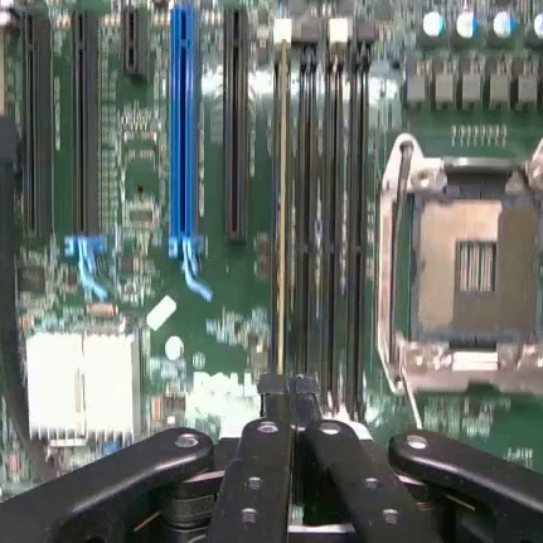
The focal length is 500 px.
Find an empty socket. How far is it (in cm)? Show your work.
Pixel: (478, 266)
Edges: (476, 338), (478, 201)
Apparent size = sqrt((478 - 476)^2 + (338 - 201)^2) = 137 px
True size ≈ 5.4 cm
Distance from the camera = focal length * true size / apparent size = 500 * 5.4 / 137 = 19.7 cm
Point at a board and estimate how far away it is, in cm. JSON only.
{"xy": [142, 190], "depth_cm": 20.4}
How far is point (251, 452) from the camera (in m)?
0.10
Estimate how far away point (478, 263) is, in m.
0.20
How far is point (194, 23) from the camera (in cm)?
19.4
